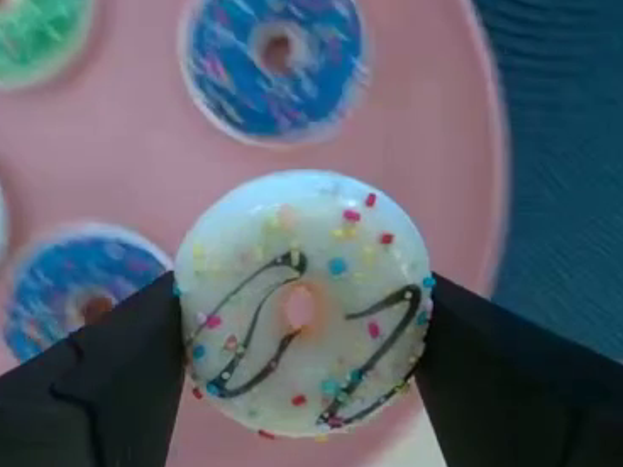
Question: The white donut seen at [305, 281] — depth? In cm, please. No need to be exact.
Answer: 9

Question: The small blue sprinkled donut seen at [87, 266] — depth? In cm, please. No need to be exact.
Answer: 14

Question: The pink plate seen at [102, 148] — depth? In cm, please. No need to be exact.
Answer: 15

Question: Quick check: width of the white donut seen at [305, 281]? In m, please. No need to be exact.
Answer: 0.04

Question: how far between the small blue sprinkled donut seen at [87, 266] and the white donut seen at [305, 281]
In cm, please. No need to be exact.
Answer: 8

